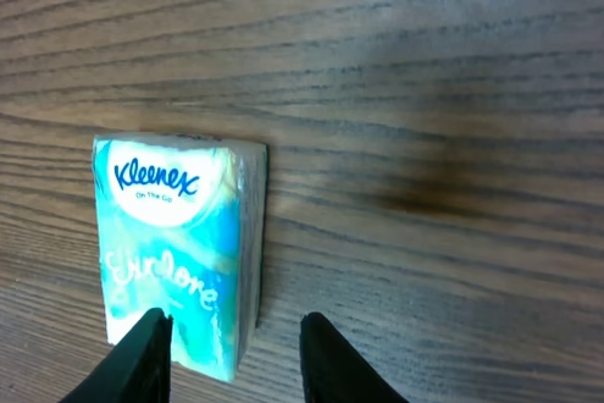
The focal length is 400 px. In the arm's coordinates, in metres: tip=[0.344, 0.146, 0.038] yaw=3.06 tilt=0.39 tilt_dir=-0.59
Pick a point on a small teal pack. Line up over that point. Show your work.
Small teal pack: at (181, 183)
Where the gripper would land: (292, 256)
Gap right in the picture ~ -0.027 m
Gap up in the picture ~ 0.030 m
Picture right, in the arm's axes = (cos(yaw), sin(yaw)) = (cos(3.06), sin(3.06)) = (-0.997, 0.082)
Picture up, in the arm's axes = (-sin(yaw), cos(yaw)) = (-0.082, -0.997)
Move = gap right * picture right + gap up * picture up = -0.027 * (-0.997, 0.082) + 0.030 * (-0.082, -0.997) = (0.024, -0.032) m
Goal = tip + move = (0.344, 0.146) + (0.024, -0.032) = (0.368, 0.114) m
Distance to move = sqrt(0.024**2 + (-0.032)**2) = 0.040 m
Already lined up (within 0.02 m)? 0.040 >= 0.02, so no
